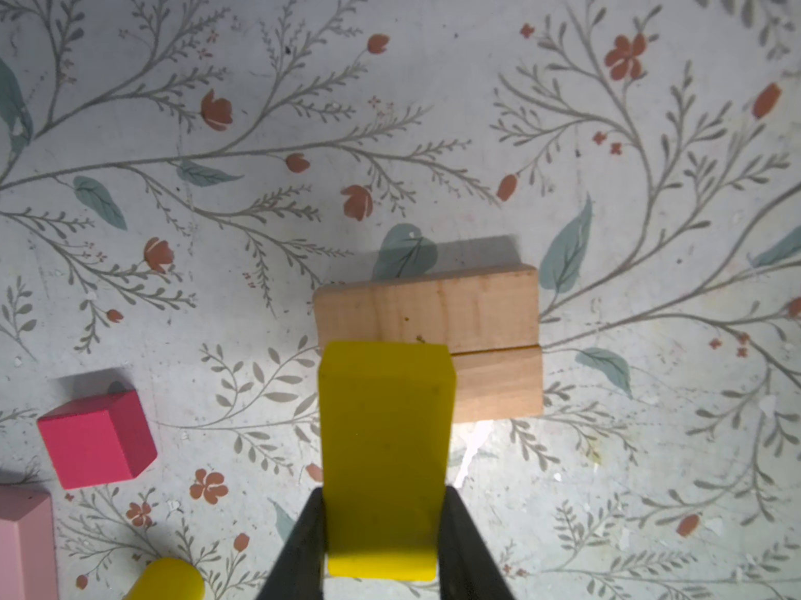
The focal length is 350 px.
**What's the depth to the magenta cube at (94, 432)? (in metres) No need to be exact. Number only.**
0.13

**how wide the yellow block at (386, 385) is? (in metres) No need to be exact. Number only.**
0.03

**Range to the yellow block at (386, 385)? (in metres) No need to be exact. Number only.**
0.08

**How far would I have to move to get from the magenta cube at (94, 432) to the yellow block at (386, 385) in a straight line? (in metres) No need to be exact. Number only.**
0.13

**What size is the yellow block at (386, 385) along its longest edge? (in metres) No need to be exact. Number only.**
0.06

